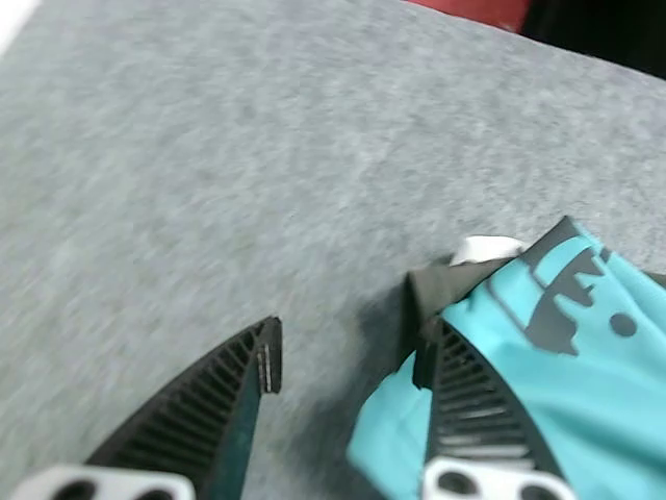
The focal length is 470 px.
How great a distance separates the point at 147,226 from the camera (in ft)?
1.057

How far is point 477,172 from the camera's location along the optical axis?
0.955ft

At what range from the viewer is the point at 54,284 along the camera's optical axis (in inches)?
12.76

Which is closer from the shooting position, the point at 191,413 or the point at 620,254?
the point at 191,413

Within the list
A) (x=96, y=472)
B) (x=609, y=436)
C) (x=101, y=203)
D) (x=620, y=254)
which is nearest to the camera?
(x=96, y=472)

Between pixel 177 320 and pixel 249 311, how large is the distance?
0.159ft

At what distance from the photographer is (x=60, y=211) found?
33.9cm

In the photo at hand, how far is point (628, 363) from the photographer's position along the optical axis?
0.201 meters

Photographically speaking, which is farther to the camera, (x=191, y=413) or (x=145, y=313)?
(x=145, y=313)

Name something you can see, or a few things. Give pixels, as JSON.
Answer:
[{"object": "teal shirt", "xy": [542, 407]}]

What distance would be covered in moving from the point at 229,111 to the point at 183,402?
27.5cm

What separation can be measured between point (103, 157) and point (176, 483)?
32.4 centimetres

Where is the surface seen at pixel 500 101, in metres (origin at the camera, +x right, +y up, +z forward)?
(0.100, 0.094, 0.297)

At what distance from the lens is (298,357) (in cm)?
28.1

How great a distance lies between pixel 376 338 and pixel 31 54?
364 mm

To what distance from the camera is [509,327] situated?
0.207 metres

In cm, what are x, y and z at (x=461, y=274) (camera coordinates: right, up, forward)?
(6.0, -1.2, 23.6)

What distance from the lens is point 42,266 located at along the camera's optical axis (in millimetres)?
330
